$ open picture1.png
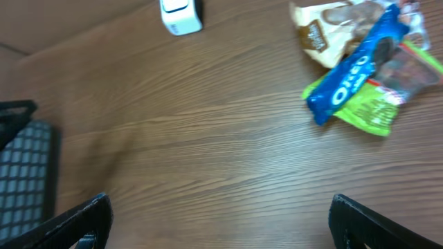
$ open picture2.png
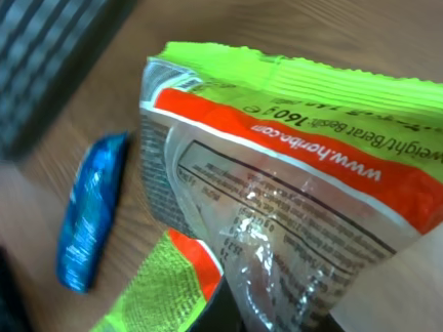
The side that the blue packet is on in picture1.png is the right.
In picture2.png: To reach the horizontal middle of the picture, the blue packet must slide right.
